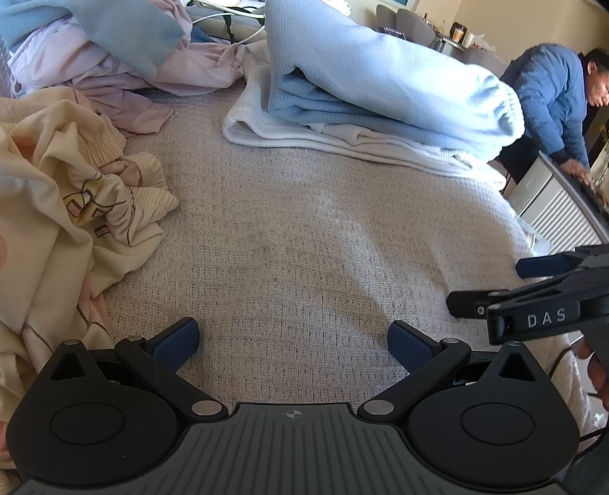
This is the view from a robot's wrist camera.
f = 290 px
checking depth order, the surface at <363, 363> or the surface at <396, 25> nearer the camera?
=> The surface at <363, 363> is closest.
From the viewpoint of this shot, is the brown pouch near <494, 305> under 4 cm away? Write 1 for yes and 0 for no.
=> No brown pouch in view, so I can't say.
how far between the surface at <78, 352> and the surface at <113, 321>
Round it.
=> My estimate is 5 cm.
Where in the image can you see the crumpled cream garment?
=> <54, 195>
